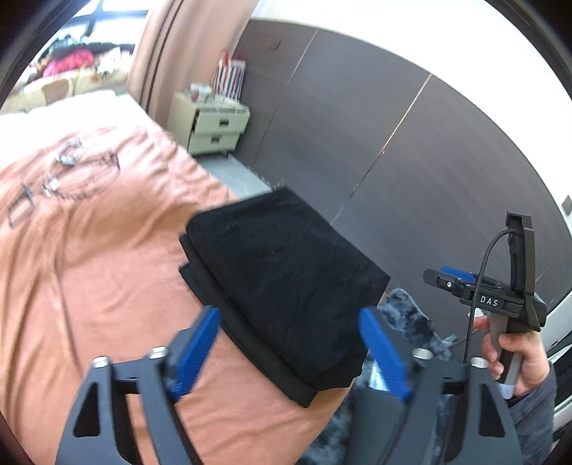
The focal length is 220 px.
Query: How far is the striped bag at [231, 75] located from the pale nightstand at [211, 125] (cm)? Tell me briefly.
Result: Straight line: 41.7 cm.
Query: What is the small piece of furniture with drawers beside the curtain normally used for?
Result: Storing small things by the bed
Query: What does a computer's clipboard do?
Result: It temporarily holds data you copy or cut so that you can paste it elsewhere.
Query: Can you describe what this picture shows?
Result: A fisheye view of a bedroom shows a folded black garment on a peach-coloured bed, with gripper jaws in front and a person's hand holding a black device on the right.
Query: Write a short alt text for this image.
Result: Folded dark clothing lies on a peach bedsheet in front of a gripper with blue-marked jaws.
